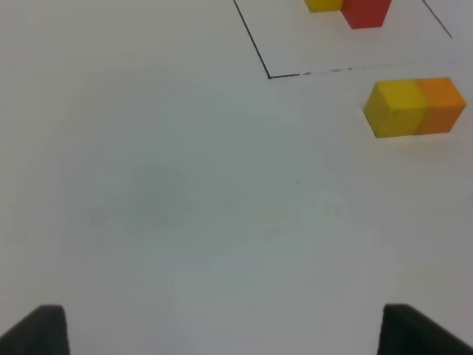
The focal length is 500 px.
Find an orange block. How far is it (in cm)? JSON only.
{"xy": [446, 104], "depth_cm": 46.4}
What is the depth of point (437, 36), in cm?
58.1
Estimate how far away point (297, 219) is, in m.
0.426
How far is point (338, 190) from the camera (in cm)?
44.6
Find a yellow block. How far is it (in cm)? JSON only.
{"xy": [395, 110], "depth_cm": 46.0}
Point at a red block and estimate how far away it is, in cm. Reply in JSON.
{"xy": [362, 14], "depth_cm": 57.8}
